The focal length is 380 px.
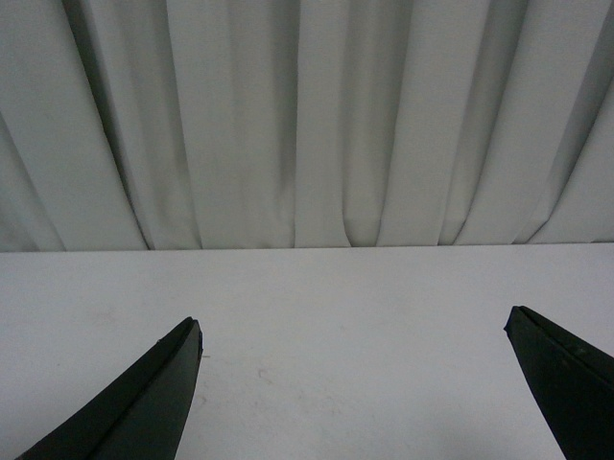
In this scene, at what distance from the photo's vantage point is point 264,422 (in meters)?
0.35

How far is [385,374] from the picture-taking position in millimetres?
393

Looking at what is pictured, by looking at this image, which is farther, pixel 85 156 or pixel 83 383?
pixel 85 156

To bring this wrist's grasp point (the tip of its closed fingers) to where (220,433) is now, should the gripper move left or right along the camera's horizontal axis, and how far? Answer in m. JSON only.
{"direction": "left", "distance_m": 0.085}

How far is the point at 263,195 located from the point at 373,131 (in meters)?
0.17

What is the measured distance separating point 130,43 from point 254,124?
0.15 metres

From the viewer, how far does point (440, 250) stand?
0.58 m

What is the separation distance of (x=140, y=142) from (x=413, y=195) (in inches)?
14.08

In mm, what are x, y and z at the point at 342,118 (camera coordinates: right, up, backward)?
(42, 141, -461)

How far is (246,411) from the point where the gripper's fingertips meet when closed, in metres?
0.30

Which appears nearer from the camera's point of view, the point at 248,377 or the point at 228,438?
the point at 228,438

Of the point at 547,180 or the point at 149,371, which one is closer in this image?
the point at 149,371

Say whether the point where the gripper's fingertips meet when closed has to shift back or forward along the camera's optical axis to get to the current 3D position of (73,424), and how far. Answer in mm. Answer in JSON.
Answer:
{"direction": "back", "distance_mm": 36}

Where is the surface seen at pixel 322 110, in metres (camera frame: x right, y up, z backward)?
(0.018, 0.145, -0.447)

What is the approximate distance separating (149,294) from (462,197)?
0.45 metres

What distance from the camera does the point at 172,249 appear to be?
581 mm

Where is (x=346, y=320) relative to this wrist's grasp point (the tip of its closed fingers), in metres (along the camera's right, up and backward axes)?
(0.040, -0.081, -0.359)

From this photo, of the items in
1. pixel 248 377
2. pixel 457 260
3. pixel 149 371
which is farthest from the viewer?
pixel 457 260

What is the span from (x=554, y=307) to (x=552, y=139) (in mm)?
213

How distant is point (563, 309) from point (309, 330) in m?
0.32

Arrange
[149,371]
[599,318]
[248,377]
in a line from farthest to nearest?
[599,318], [248,377], [149,371]

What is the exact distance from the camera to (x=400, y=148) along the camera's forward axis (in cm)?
48.2

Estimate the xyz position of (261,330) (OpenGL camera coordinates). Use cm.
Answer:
(-5.4, -11.2, -44.5)

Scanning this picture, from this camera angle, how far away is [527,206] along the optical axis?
544 millimetres

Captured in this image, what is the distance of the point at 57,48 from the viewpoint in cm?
39.5

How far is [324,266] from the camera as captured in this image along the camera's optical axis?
54.8cm

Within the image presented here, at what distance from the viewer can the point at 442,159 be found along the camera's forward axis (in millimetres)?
491
